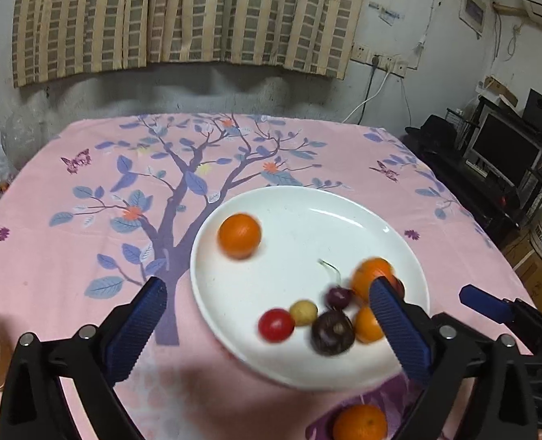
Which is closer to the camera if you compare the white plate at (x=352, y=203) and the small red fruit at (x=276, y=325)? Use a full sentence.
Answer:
Looking at the white plate at (x=352, y=203) and the small red fruit at (x=276, y=325), the camera sits closer to the small red fruit.
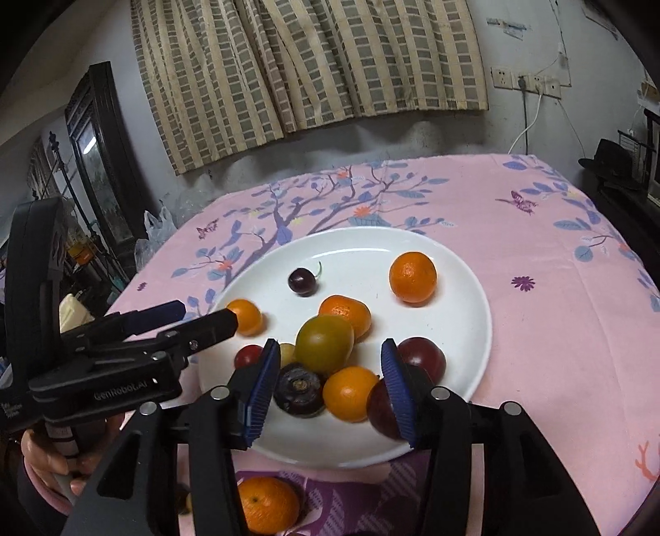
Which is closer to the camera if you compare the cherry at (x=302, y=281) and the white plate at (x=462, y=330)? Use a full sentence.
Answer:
Looking at the cherry at (x=302, y=281) and the white plate at (x=462, y=330), the camera sits closer to the white plate.
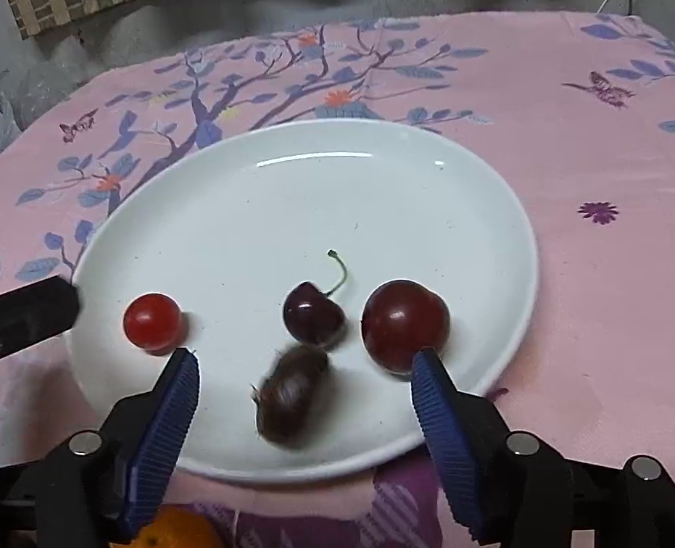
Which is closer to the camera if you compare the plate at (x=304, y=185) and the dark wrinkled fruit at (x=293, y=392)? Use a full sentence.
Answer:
Looking at the plate at (x=304, y=185) and the dark wrinkled fruit at (x=293, y=392), the camera sits closer to the dark wrinkled fruit.
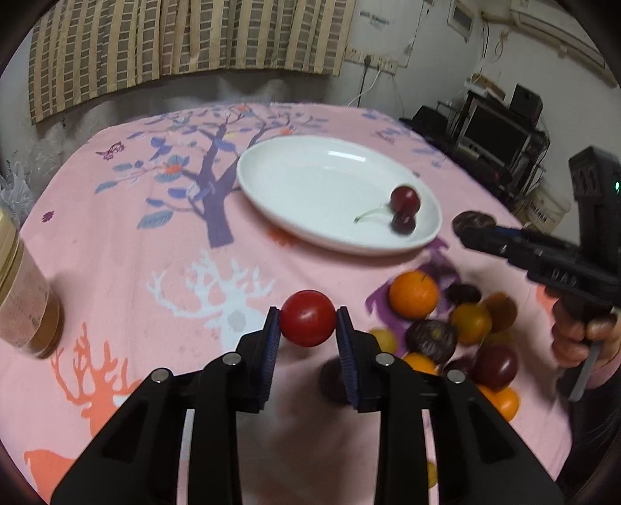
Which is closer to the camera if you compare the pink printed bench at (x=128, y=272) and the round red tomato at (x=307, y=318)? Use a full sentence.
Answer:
Looking at the pink printed bench at (x=128, y=272) and the round red tomato at (x=307, y=318), the camera sits closer to the round red tomato.
